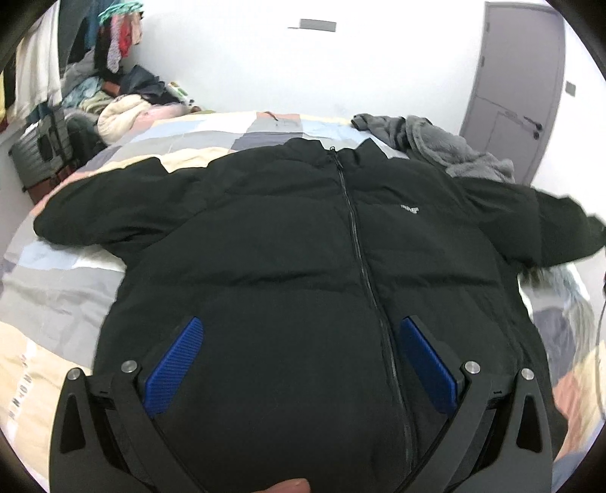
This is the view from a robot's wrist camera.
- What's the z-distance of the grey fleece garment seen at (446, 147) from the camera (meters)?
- 0.511 meters
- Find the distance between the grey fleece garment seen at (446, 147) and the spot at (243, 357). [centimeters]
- 67.8 centimeters
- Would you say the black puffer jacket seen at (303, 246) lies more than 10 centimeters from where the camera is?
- yes
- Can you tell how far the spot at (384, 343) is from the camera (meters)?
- 0.179 meters
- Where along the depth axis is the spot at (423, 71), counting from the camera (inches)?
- 47.0 inches
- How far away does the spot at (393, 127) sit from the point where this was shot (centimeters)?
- 62.3 centimeters
